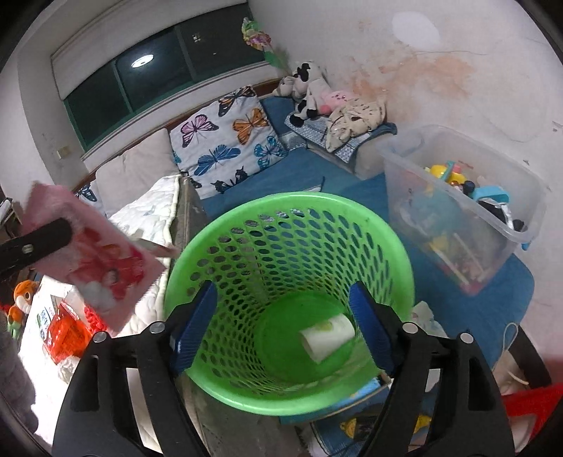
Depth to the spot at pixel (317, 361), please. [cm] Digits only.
32.1
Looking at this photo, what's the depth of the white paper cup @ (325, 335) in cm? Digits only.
33.0
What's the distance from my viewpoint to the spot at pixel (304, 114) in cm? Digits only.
105.6
